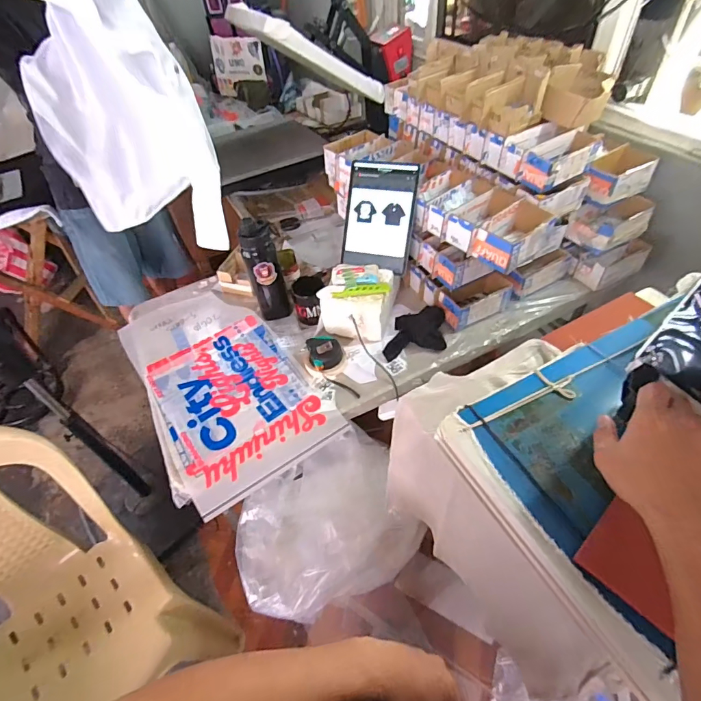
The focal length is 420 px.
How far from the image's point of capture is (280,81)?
2.212 meters

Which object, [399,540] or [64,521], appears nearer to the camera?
[399,540]

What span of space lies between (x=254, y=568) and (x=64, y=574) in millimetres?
471

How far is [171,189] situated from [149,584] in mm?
1012

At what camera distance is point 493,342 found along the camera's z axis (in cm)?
97.2

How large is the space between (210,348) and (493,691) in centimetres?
116.0

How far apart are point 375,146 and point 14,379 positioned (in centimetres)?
109.6

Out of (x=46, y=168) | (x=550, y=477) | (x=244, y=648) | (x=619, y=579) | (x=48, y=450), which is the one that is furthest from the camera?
(x=46, y=168)

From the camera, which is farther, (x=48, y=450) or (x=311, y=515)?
(x=311, y=515)

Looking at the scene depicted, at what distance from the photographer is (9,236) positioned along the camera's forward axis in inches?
88.30

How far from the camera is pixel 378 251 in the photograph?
99.2 cm

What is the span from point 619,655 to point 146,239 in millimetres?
1815

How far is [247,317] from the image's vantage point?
1.054 metres

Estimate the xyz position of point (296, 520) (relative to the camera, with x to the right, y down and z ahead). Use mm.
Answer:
(-138, 433, 1067)

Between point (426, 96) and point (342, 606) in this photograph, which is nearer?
point (426, 96)

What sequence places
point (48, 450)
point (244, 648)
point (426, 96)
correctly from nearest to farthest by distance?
point (48, 450)
point (426, 96)
point (244, 648)

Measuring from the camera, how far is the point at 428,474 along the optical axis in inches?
29.87

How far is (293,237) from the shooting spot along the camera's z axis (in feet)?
4.308

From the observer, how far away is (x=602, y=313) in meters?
0.822

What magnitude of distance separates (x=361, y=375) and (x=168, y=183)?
2.537 feet

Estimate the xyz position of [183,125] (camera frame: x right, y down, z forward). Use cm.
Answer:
(-41.8, -56.3, 104.6)

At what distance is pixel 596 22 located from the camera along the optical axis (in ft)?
3.330

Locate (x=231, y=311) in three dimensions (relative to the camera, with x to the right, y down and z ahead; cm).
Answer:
(-30.7, -10.0, 107.9)
